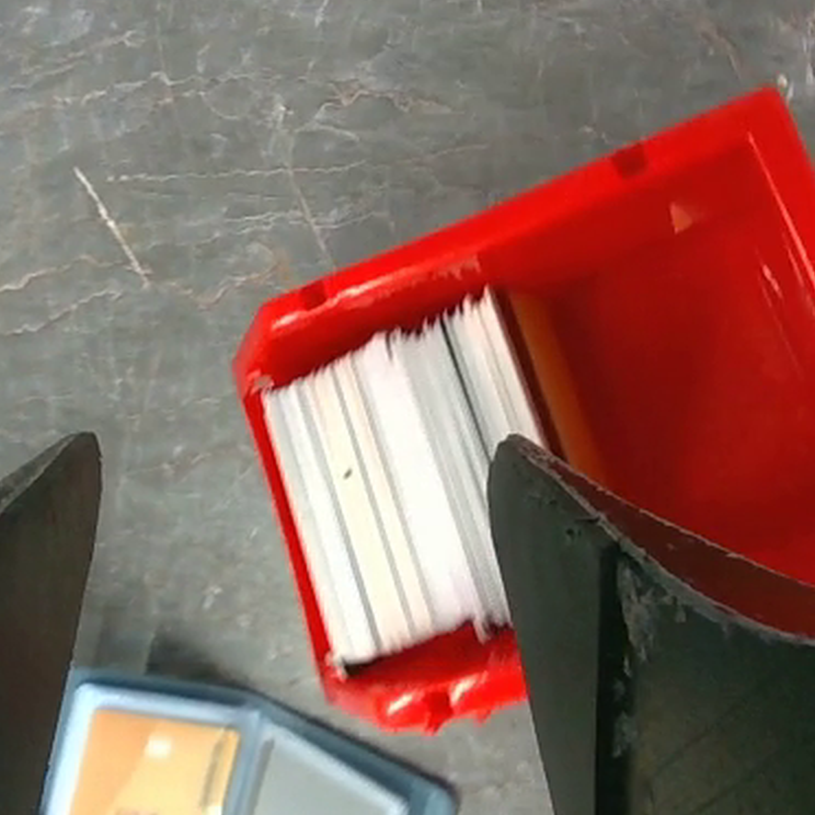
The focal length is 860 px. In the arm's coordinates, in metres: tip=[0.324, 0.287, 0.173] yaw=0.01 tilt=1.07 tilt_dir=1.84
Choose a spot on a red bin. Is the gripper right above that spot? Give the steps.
Red bin: at (745, 417)
Where the gripper would land: (451, 457)
Offset right in the picture ≈ 0.078 m
Offset up in the picture ≈ 0.011 m
Picture right, in the arm's axes = (cos(yaw), sin(yaw)) = (cos(0.01), sin(0.01)) = (1.000, 0.010)
Picture up, in the arm's axes = (-sin(yaw), cos(yaw)) = (-0.010, 1.000)
Move = offset right × picture right + offset up × picture up = 0.078 × (1.000, 0.010) + 0.011 × (-0.010, 1.000) = (0.078, 0.012) m
New position = tip + move = (0.324, 0.287) + (0.078, 0.012) = (0.402, 0.299) m
Distance to move = √(0.078² + 0.012²) = 0.079 m
Lined up (within 0.02 m)? 0.079 ≥ 0.02, so no
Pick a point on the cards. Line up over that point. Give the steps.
Cards: at (406, 483)
Where the gripper would land: (451, 457)
Offset right in the picture ≈ -0.014 m
Offset up in the picture ≈ -0.008 m
Picture right, in the arm's axes = (cos(yaw), sin(yaw)) = (cos(0.01), sin(0.01)) = (1.000, 0.010)
Picture up, in the arm's axes = (-sin(yaw), cos(yaw)) = (-0.010, 1.000)
Move = offset right × picture right + offset up × picture up = -0.014 × (1.000, 0.010) + (-0.008) × (-0.010, 1.000) = (-0.014, -0.008) m
New position = tip + move = (0.324, 0.287) + (-0.014, -0.008) = (0.310, 0.279) m
Distance to move = √((-0.014)² + (-0.008)²) = 0.016 m
Lined up to begin with (within 0.02 m)? 0.016 < 0.02, so yes
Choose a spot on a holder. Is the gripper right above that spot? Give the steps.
Holder: at (231, 798)
Where the gripper would land: (451, 457)
Offset right in the picture ≈ -0.099 m
Offset up in the picture ≈ -0.123 m
Picture right, in the arm's axes = (cos(yaw), sin(yaw)) = (cos(0.01), sin(0.01)) = (1.000, 0.010)
Picture up, in the arm's axes = (-sin(yaw), cos(yaw)) = (-0.010, 1.000)
Move = offset right × picture right + offset up × picture up = -0.099 × (1.000, 0.010) + (-0.123) × (-0.010, 1.000) = (-0.098, -0.124) m
New position = tip + move = (0.324, 0.287) + (-0.098, -0.124) = (0.226, 0.163) m
Distance to move = √((-0.098)² + (-0.124)²) = 0.158 m
Lined up (within 0.02 m)? 0.158 ≥ 0.02, so no
